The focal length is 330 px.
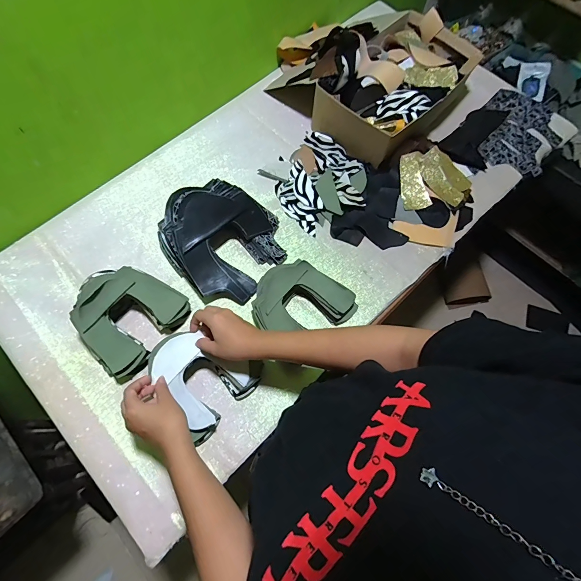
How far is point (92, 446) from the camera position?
1.691ft

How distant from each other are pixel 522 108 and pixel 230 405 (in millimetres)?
889

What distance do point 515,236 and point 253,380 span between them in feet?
3.946

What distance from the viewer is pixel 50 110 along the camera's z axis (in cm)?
54.0

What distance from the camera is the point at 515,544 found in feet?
0.455

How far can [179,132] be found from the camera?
73.0 cm

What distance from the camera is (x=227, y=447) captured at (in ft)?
1.735

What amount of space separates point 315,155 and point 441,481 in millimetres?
666

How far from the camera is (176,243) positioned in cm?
56.9

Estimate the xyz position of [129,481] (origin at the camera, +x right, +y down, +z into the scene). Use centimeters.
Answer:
(-24.8, 29.5, 50.0)

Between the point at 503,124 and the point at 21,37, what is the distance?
0.901 meters

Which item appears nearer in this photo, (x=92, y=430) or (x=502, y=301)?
(x=92, y=430)

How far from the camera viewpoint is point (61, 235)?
650mm

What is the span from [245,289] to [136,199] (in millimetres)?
308

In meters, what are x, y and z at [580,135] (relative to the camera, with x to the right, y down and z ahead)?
(0.744, -0.397, 0.851)

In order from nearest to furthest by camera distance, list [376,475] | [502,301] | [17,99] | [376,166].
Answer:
[376,475]
[17,99]
[376,166]
[502,301]

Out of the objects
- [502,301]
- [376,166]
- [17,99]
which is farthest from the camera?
[502,301]

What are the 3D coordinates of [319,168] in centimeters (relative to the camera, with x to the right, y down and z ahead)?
(6.3, -26.0, 70.4)

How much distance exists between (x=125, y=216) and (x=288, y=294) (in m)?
0.378

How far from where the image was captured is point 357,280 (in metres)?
0.640

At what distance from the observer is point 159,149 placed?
28.50 inches

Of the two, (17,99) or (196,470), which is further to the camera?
(17,99)

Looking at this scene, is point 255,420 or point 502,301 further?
point 502,301
